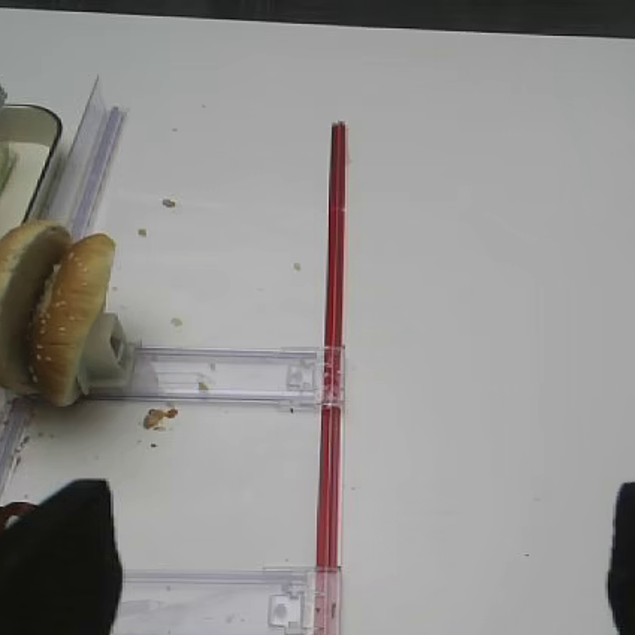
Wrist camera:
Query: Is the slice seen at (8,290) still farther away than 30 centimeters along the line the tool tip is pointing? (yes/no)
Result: No.
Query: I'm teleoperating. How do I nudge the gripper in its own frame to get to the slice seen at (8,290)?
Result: Left by 15.7 centimeters, down by 2.7 centimeters, forward by 21.2 centimeters.
